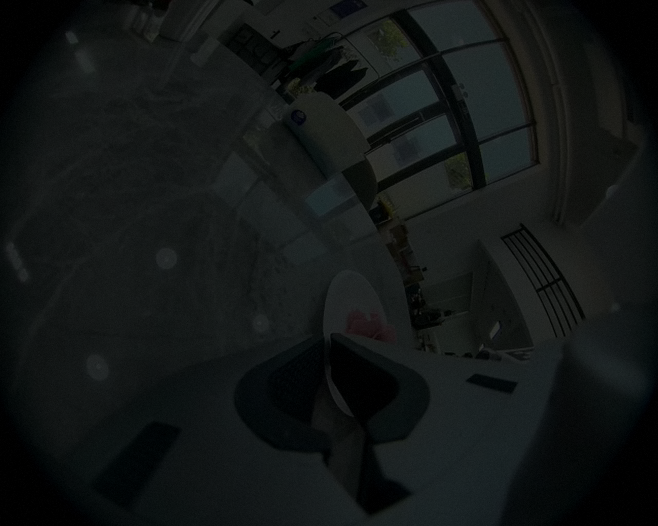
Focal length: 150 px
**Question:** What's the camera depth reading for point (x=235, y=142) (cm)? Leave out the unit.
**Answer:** 11

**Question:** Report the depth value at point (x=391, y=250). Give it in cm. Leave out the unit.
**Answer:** 275

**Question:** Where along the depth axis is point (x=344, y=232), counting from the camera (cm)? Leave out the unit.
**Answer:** 25

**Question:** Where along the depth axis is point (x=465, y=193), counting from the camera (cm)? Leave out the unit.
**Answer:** 254

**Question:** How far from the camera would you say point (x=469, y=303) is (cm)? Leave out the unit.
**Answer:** 480

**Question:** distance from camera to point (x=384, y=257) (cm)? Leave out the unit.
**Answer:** 41

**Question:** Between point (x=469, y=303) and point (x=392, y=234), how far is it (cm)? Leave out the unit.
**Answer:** 533

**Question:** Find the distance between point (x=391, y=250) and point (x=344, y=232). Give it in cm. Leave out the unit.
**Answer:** 275

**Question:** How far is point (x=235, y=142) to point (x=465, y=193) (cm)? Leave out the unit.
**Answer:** 412

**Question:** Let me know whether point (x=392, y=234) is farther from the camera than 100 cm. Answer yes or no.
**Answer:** Yes

